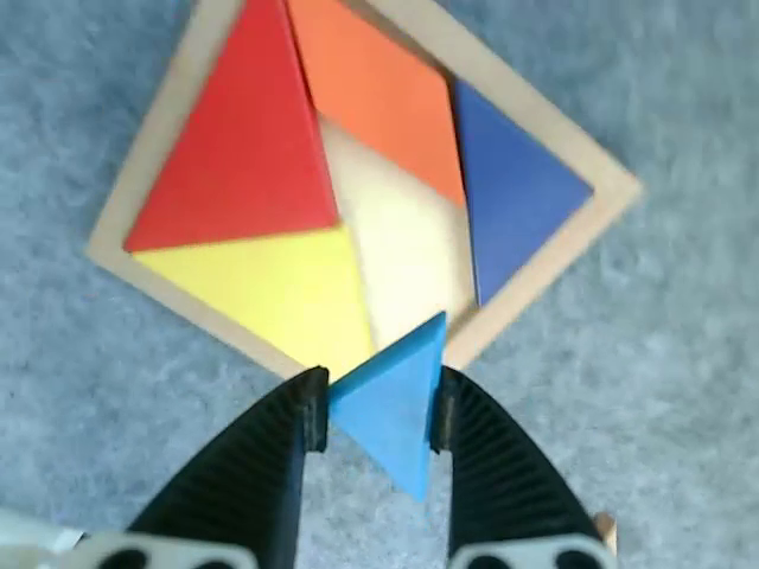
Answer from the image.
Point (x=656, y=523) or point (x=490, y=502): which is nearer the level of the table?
Point (x=656, y=523) is lower.

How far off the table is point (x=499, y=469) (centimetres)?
It's 8.8 centimetres up.

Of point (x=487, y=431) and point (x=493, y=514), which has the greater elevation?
It's point (x=493, y=514).

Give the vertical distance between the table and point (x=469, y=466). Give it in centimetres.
It's 8.7 centimetres up.

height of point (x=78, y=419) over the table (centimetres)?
Its height is 0.0 centimetres.

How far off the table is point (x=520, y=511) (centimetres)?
It's 9.7 centimetres up.

